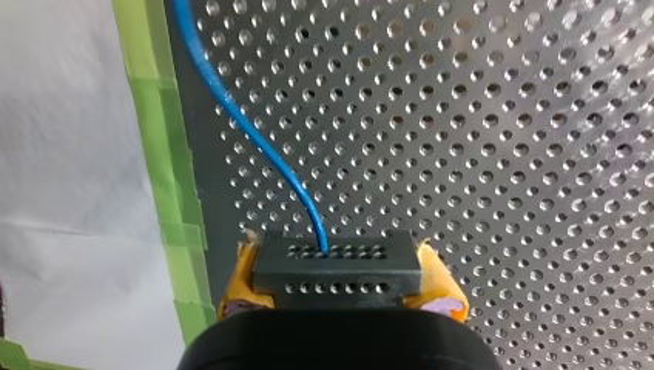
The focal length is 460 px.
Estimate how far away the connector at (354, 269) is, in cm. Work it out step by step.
Actual size ~ 4.0 cm
Endpoints: (255, 269), (420, 269)
Size in pixels = 420 - 255 = 165 px
Distance = focal length * actual size / size in pixels = 460 * 4.0 / 165 = 11.2 cm
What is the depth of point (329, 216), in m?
0.366
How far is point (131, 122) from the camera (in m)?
0.371
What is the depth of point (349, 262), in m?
0.115
